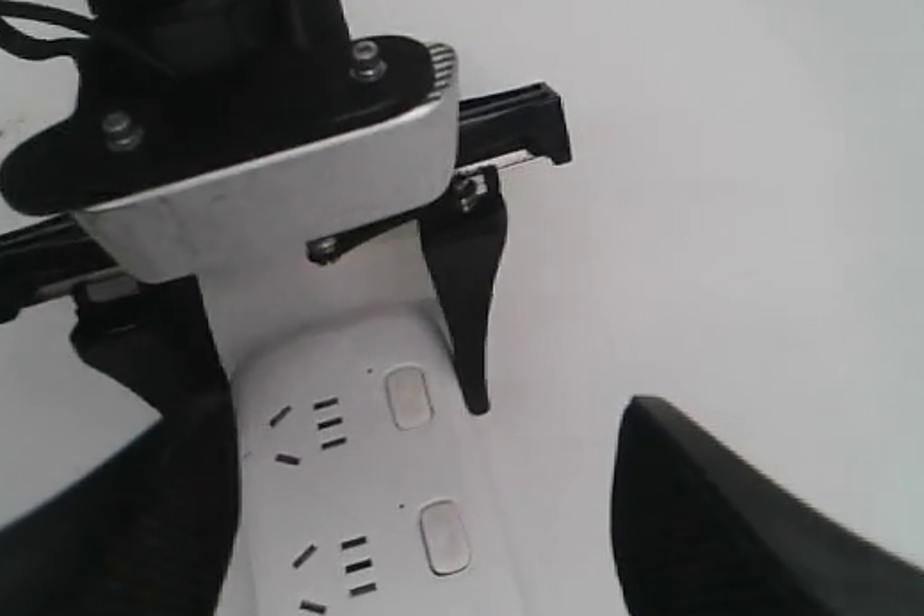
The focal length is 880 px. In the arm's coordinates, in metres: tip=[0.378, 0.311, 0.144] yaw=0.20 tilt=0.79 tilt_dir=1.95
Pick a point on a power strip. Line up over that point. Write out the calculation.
Power strip: at (390, 604)
Spot straight below the gripper: (491, 578)
Error right in the picture ≈ -0.027 m
Error up in the picture ≈ -0.008 m
Picture right, in the arm's axes = (cos(yaw), sin(yaw)) = (cos(0.20), sin(0.20)) = (0.980, 0.199)
Picture up, in the arm's axes = (-sin(yaw), cos(yaw)) = (-0.199, 0.980)
Move = error right × picture right + error up × picture up = -0.027 × (0.980, 0.199) + (-0.008) × (-0.199, 0.980) = (-0.025, -0.013) m
Goal = tip + move = (0.378, 0.311) + (-0.025, -0.013) = (0.353, 0.298) m
Distance to move = √((-0.025)² + (-0.013)²) = 0.028 m
Lined up before the move (within 0.02 m)? 0.028 ≥ 0.02, so no
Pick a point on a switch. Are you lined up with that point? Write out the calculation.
Switch: at (442, 524)
Spot straight below the gripper: (491, 578)
Error right in the picture ≈ -0.013 m
Error up in the picture ≈ 0.014 m
Picture right, in the arm's axes = (cos(yaw), sin(yaw)) = (cos(0.20), sin(0.20)) = (0.980, 0.199)
Picture up, in the arm's axes = (-sin(yaw), cos(yaw)) = (-0.199, 0.980)
Move = error right × picture right + error up × picture up = -0.013 × (0.980, 0.199) + 0.014 × (-0.199, 0.980) = (-0.016, 0.011) m
Goal = tip + move = (0.378, 0.311) + (-0.016, 0.011) = (0.362, 0.322) m
Distance to move = √((-0.016)² + 0.011²) = 0.019 m
Lined up (within 0.02 m)? 0.019 < 0.02, so yes
